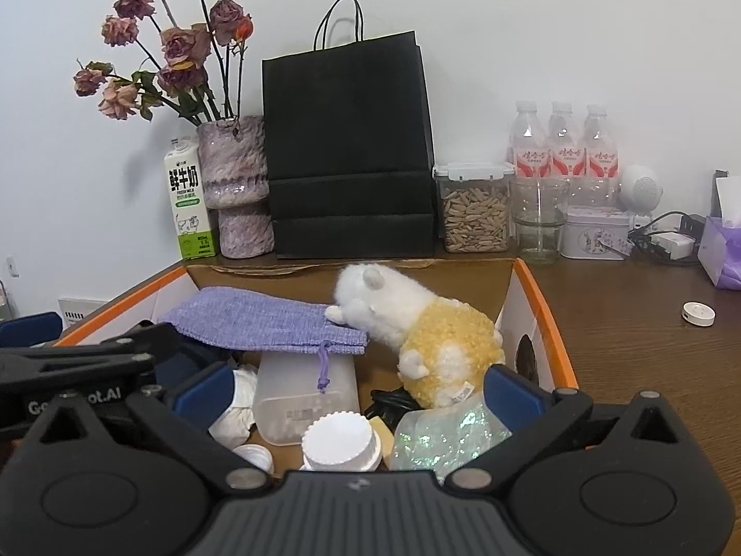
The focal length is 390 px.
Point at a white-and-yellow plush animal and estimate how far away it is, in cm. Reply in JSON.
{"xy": [421, 326], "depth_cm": 21.7}
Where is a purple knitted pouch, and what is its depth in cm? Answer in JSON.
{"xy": [267, 321], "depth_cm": 26.4}
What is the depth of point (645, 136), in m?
0.495
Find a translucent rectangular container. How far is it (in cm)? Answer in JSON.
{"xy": [306, 398], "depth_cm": 20.5}
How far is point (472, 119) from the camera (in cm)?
57.5
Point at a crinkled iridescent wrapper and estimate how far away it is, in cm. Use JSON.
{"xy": [441, 434], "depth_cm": 15.5}
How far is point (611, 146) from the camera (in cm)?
49.3
